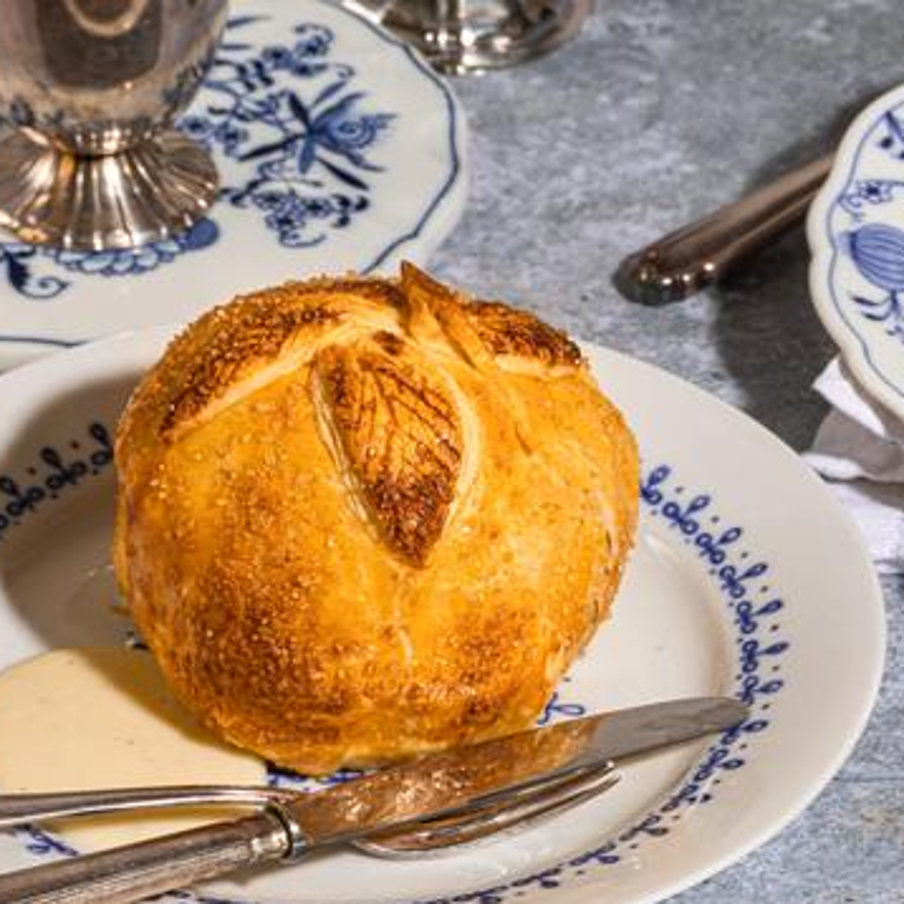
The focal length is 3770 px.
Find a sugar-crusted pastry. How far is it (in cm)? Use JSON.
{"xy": [372, 516], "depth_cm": 68.5}
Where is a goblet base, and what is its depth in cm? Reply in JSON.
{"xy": [97, 193], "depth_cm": 90.8}
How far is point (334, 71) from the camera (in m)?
0.979
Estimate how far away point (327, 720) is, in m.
0.689
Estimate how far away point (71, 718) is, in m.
0.706
